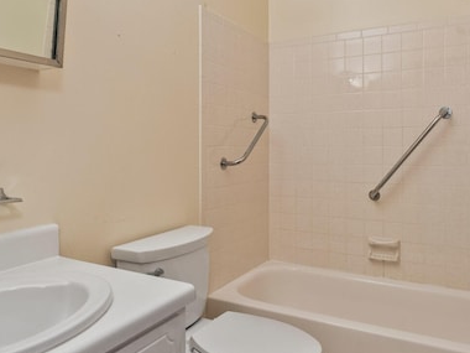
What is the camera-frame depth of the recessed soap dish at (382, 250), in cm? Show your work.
Opposite edges: (368, 250), (400, 250)
Actual span across the line of sight ~ 18.2 cm
Span in the image = 400 - 368 = 32 px
Focal length ~ 380 px
Distance from the camera = focal length * actual span / span in the image = 380 * 18.2 / 32 = 216.1 cm
